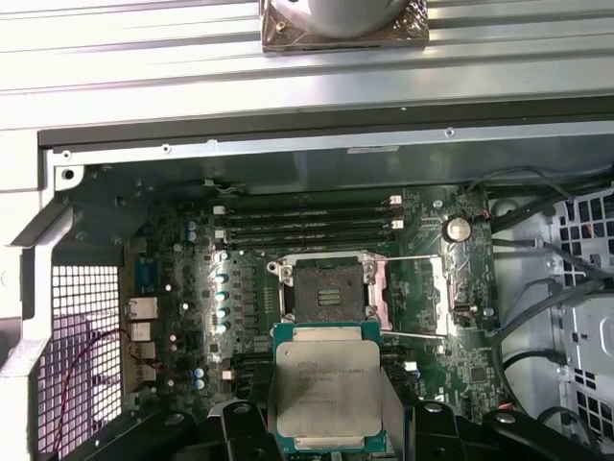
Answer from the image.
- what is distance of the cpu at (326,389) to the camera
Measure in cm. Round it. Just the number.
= 16
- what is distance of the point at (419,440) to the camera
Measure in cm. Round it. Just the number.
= 10
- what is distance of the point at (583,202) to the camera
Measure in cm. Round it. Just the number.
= 30
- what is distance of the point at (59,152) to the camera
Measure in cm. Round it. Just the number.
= 19
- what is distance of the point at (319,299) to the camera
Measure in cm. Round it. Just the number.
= 32
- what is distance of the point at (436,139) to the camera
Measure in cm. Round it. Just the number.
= 18
